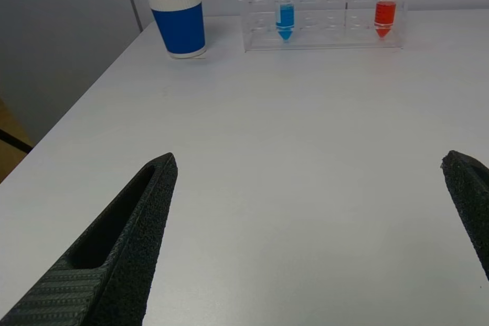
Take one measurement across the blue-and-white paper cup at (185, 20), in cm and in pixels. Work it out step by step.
Physical size ≈ 6.3 cm
Opposite edges: (157, 22), (202, 19)
Apparent size = √((202 - 157)² + (22 - 19)²) = 45 px
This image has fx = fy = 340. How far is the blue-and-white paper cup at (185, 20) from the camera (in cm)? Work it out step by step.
Distance = focal length × physical size / apparent size = 340 × 6.3 / 45 = 47.6 cm
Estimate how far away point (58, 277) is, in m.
0.071
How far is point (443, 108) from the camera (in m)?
0.377
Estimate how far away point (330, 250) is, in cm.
24.7
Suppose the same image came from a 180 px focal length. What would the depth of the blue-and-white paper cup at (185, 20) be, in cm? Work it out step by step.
Distance = focal length × physical size / apparent size = 180 × 6.3 / 45 = 25.2 cm
